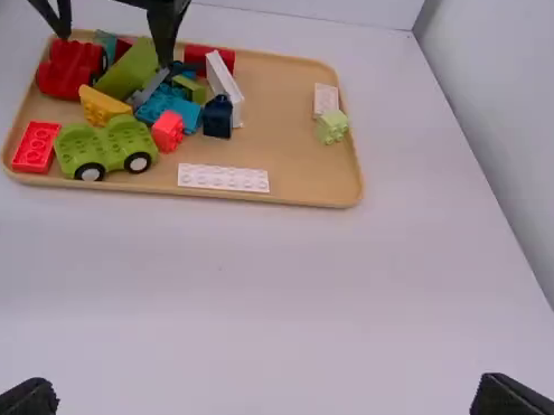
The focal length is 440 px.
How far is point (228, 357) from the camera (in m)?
0.365
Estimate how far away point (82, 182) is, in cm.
42.7
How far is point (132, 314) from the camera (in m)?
0.372
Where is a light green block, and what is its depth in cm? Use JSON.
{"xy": [134, 69], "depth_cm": 47.9}
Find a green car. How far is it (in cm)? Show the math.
Location: (90, 151)
Opposite edges: (57, 158), (152, 139)
Size in pixels = sqrt((152 - 57)^2 + (158 - 139)^2) = 97 px
Physical size: about 9.4 cm
Depth = focal length * physical size / size in pixels = 440 * 9.4 / 97 = 42.6 cm
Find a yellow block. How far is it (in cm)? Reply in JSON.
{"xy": [100, 106], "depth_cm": 46.3}
